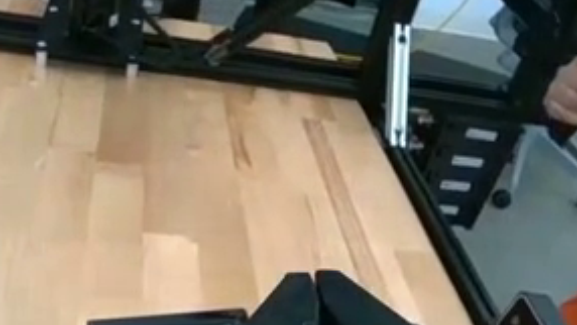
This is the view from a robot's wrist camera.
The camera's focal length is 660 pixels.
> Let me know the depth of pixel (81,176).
566 millimeters.
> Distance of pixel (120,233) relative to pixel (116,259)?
31 millimeters.
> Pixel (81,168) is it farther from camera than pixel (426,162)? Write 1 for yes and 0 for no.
0
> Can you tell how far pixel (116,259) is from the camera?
495 millimeters.
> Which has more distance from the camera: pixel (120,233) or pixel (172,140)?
Pixel (172,140).
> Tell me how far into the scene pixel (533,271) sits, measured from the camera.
1904 millimeters.
